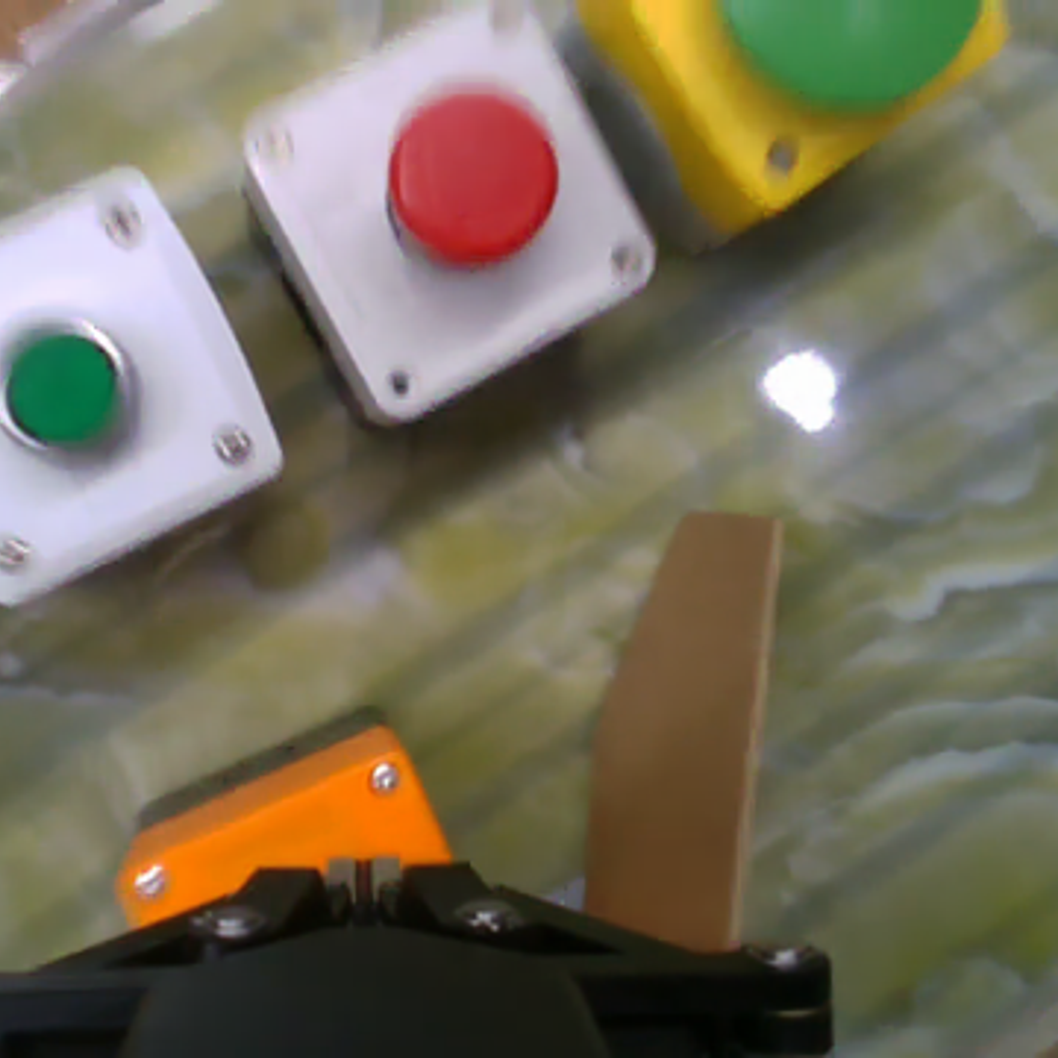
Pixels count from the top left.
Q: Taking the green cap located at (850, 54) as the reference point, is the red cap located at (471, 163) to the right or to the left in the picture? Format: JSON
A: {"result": "left"}
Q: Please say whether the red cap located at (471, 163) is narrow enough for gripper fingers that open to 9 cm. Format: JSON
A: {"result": true}
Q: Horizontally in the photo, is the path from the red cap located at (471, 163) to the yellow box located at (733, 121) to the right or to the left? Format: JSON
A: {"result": "right"}
